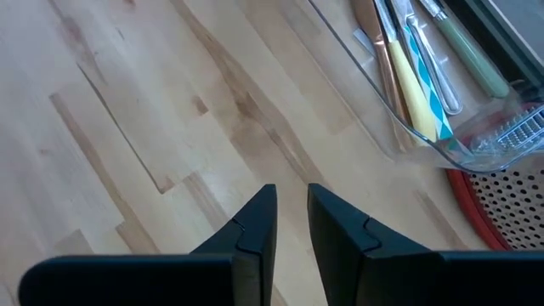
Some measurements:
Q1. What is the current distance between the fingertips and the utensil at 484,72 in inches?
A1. ~11.1 inches.

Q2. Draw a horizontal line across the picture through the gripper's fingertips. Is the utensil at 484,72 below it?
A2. No.

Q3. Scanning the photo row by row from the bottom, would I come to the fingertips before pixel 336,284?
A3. No.

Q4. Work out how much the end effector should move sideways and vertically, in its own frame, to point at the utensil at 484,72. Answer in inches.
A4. Right: 8.1 inches, up: 1.3 inches.

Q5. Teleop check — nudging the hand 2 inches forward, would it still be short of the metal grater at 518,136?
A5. Yes.

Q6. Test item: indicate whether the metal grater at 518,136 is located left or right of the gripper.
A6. Right.

